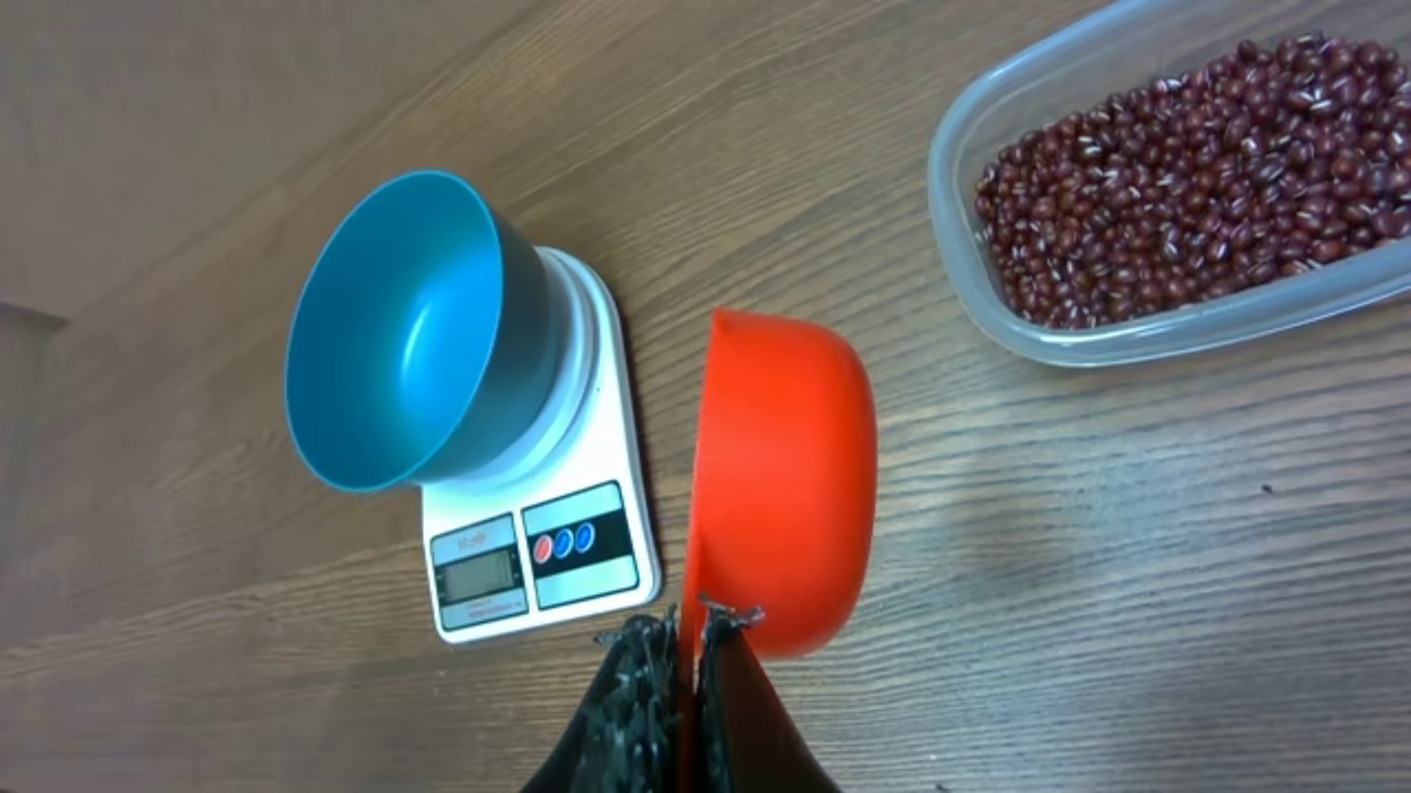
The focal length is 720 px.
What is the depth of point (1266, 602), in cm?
24.2
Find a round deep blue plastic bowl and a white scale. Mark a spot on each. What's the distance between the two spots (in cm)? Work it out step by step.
Round deep blue plastic bowl: pixel (424, 333), depth ~ 42.9 cm
White scale: pixel (536, 527), depth ~ 38.4 cm
Gap in the image plane ~ 13.3 cm
Depth gap = 42.9 - 38.4 = 4.5 cm
Total distance = sqrt(gap in the image plane**2 + depth gap**2) = sqrt(13.3**2 + 4.5**2) = 14.0 cm
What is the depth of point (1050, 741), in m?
0.264
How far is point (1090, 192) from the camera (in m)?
0.257
